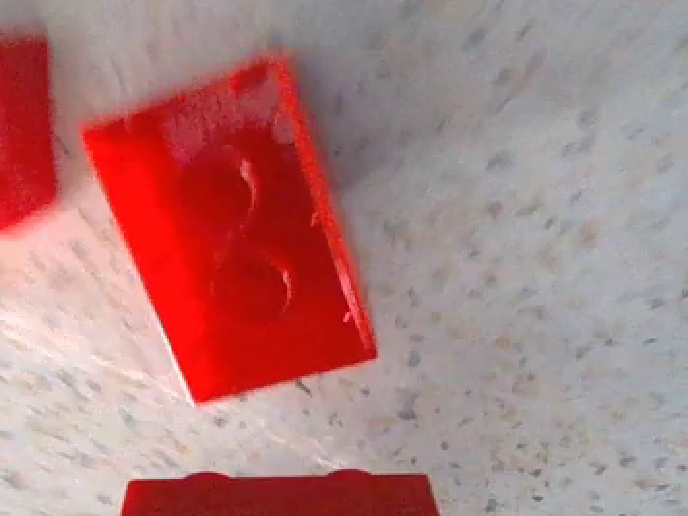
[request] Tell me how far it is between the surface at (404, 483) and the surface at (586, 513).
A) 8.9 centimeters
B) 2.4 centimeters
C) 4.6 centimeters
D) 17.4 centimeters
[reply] A
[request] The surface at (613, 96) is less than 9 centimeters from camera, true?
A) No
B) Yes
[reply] A
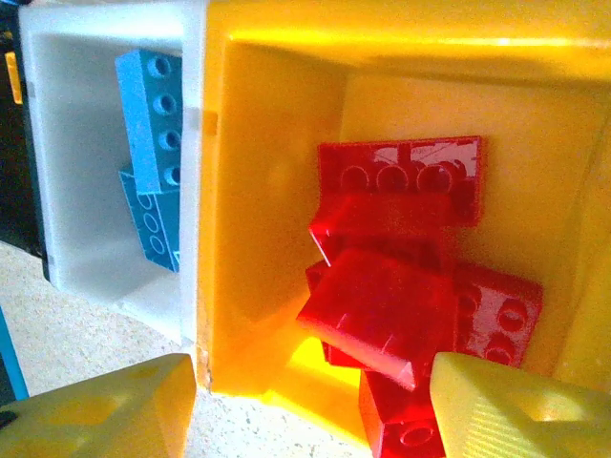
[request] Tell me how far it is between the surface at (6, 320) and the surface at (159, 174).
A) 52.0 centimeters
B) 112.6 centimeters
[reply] A
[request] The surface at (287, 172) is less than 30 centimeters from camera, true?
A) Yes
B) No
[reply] A
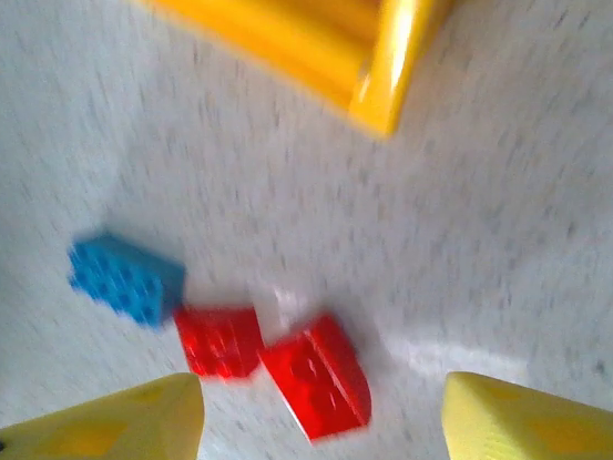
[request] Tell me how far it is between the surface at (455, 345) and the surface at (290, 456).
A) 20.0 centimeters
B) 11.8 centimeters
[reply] B
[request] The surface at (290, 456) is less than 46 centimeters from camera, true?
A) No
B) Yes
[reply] B
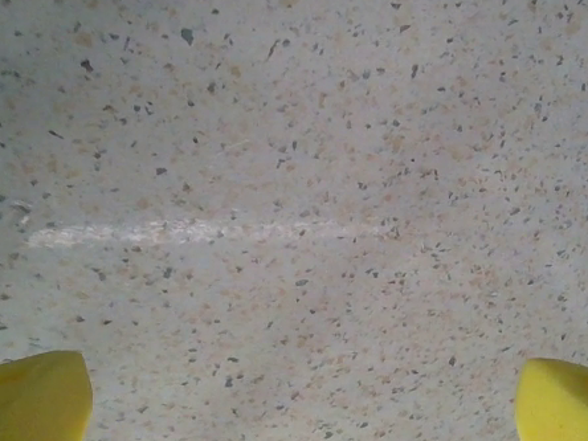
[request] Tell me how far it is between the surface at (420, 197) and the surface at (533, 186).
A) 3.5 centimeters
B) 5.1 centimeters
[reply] B
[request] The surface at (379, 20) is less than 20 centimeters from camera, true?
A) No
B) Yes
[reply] B
